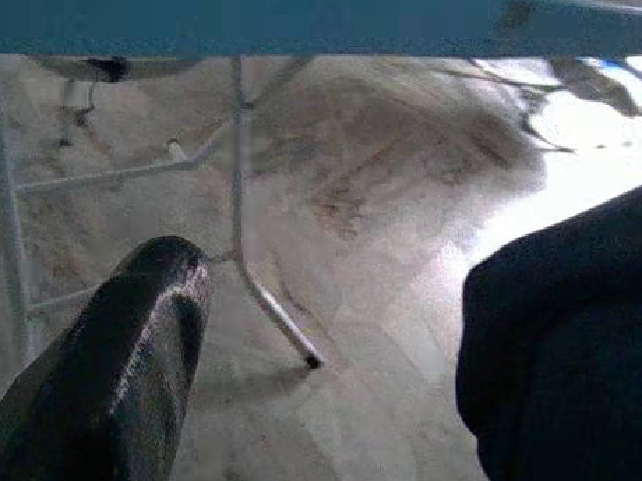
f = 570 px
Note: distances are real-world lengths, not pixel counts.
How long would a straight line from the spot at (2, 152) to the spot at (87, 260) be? 38.3 centimeters
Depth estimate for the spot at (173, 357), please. 7.9 centimeters
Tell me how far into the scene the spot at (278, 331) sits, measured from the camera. 100.6 centimeters
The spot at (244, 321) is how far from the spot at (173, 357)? 93.0 centimeters
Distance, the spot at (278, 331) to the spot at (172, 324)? 94.0 centimeters
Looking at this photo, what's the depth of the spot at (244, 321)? 99.4 centimeters
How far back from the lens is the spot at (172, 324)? 7.9 centimeters
